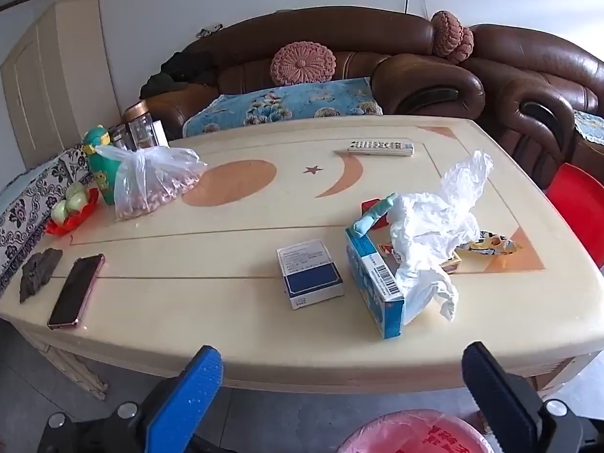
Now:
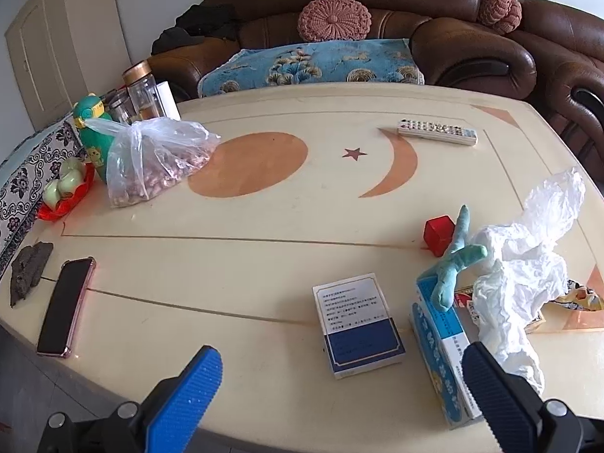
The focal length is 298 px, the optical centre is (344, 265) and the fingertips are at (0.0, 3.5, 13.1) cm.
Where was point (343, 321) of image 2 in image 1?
[298, 267]
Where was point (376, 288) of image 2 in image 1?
[322, 246]
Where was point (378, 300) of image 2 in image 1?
[323, 253]
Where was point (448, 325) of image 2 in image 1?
[365, 248]
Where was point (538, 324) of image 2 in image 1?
[455, 263]
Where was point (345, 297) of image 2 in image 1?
[299, 253]
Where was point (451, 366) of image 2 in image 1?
[369, 274]
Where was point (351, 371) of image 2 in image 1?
[304, 298]
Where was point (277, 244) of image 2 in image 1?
[251, 231]
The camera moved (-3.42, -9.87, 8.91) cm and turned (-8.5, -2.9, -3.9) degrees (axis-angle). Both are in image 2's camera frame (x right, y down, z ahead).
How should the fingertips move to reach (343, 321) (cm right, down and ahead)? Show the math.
Same point in image 1: (298, 267)
Lens distortion: small
Without the rotation = (298, 267) rotated by (8.5, 2.9, 3.9) degrees = (314, 220)
Disparity in y = 220 - 321 = -101 px
Pixels from centre = 220 - 265 = -45 px
Depth = (focal length × move down - pixels from centre × move ahead) / disparity = (298 × (-9.87) - (-45) × 8.91) / (-101) = (-2941.26 - (-400.95)) / (-101) = -2540.31 / (-101) = 25.2 cm
Right of the camera = (x - centre x) × depth / focal length = (343 - 344) × 25.2 / 298 = -0.1 cm
Down from the camera = (y - centre y) × depth / focal length = (321 - 265) × 25.2 / 298 = 4.7 cm
From the fingertips = (right, down, depth) - fingertips = (-0.1, 4.7, 25.2) - (0.0, 3.5, 13.1) = (-0.1, 1.2, 12.1) cm
Would the fingertips close on that exact spot? no
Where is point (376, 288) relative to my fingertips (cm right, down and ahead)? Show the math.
Same point in image 1: (322, 246)
Lens distortion: small
Without the rotation = (322, 246) rotated by (8.5, 2.9, 3.9) degrees = (340, 200)
Disparity in y = 200 - 288 = -88 px
Pixels from centre = 200 - 265 = -65 px
Depth = (focal length × move down - pixels from centre × move ahead) / disparity = (298 × (-9.87) - (-65) × 8.91) / (-88) = (-2941.26 - (-579.15)) / (-88) = -2362.11 / (-88) = 26.8 cm
Right of the camera = (x - centre x) × depth / focal length = (376 - 344) × 26.8 / 298 = 2.9 cm
Down from the camera = (y - centre y) × depth / focal length = (288 - 265) × 26.8 / 298 = 2.1 cm
From the fingertips = (right, down, depth) - fingertips = (2.9, 2.1, 26.8) - (0.0, 3.5, 13.1) = (2.9, -1.4, 13.7) cm
Would the fingertips close on that exact spot? no
